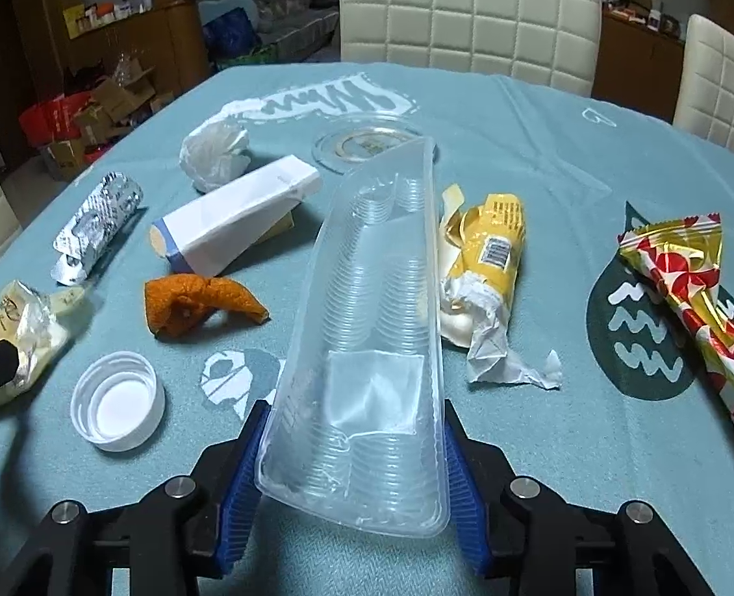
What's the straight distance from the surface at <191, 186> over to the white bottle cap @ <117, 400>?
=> 16.1 centimeters
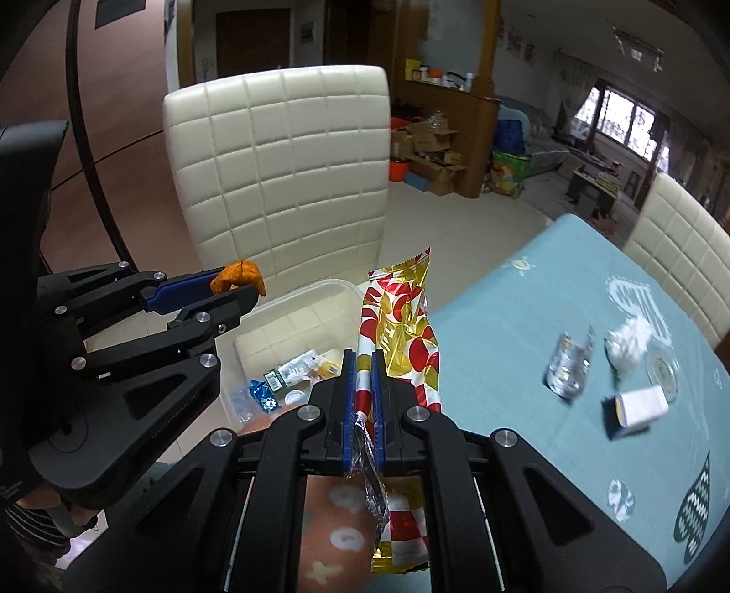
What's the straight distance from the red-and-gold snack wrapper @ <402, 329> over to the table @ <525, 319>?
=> 15.9 centimeters
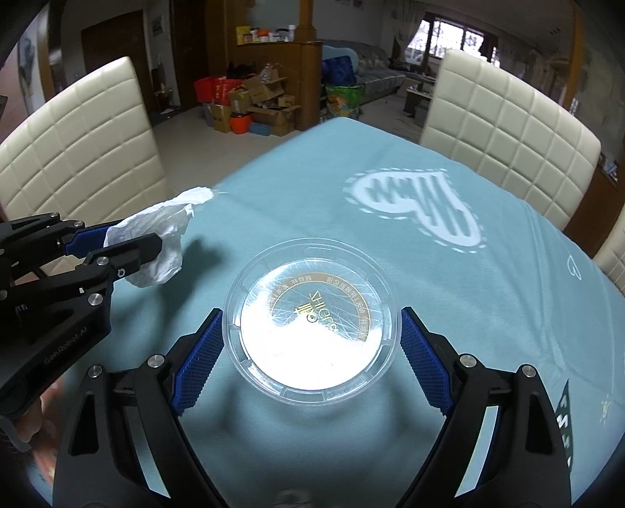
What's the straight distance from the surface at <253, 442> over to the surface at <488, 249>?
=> 27.1 centimeters
